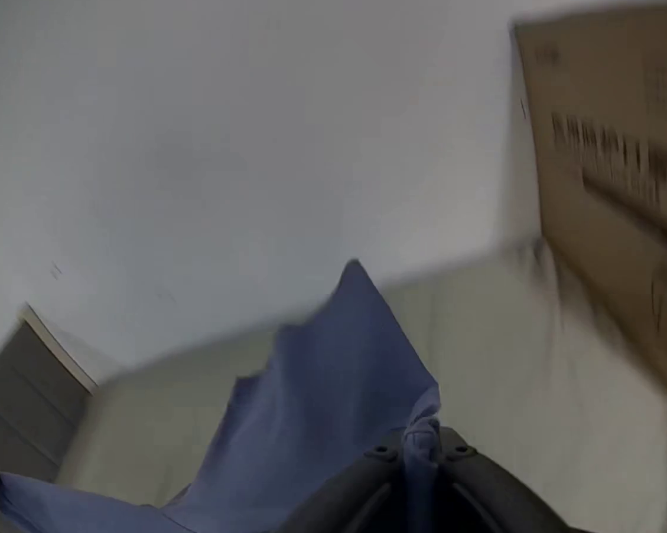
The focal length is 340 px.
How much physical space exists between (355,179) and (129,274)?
60.1 cm

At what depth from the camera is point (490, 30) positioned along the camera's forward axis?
0.471 m

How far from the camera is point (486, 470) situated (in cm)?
6.8

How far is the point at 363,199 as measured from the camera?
2.177 ft

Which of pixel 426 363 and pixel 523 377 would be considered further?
pixel 426 363

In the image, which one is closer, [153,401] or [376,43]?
[376,43]

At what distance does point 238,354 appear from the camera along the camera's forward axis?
73.4 centimetres

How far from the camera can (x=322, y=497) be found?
0.067 m

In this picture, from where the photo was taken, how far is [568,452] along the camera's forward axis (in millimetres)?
284

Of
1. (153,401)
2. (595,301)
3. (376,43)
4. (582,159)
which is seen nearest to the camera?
(582,159)

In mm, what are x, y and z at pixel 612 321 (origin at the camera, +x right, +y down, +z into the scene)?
(436, 83, 396)

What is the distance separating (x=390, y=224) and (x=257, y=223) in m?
0.276

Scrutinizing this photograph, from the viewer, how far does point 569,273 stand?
1.716 feet

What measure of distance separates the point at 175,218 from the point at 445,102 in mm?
592

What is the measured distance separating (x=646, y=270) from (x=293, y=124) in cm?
61.6

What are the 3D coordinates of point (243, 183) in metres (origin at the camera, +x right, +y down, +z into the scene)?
(-0.184, -0.164, 0.653)

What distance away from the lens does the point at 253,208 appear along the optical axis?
0.680 m

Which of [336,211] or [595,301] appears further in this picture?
[336,211]

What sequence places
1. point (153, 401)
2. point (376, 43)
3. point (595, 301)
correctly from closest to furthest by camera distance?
point (595, 301) → point (376, 43) → point (153, 401)

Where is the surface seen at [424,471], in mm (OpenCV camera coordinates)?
(23, 57, 80)

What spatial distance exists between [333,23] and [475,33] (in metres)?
0.250

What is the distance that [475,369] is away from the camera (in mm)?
451

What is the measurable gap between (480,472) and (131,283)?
0.907m
